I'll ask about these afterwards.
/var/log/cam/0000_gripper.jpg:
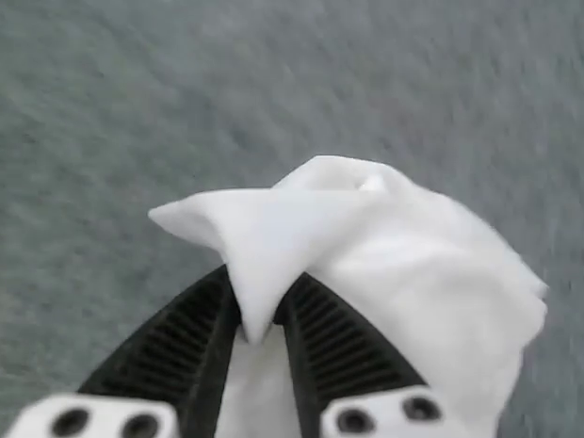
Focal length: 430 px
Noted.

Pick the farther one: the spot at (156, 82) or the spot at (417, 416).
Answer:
spot at (156, 82)
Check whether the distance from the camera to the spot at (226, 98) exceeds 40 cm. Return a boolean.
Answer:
False
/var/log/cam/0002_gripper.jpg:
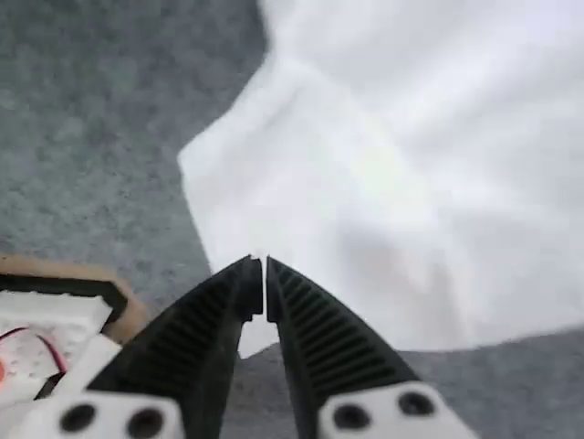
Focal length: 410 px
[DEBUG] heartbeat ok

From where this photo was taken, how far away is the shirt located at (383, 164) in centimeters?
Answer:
15.1
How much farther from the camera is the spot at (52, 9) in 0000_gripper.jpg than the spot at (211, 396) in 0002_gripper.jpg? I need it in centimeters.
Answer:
13.9
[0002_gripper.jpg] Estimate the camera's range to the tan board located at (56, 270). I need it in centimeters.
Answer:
18.5
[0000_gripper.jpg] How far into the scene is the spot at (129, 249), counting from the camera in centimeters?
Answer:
22.3
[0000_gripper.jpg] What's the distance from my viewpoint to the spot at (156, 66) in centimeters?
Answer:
23.6
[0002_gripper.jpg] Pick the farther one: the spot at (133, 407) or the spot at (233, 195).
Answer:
spot at (233, 195)
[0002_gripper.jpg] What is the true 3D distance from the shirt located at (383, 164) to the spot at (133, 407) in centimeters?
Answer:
11.2
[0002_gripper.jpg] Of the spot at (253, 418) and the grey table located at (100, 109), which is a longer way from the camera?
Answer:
spot at (253, 418)
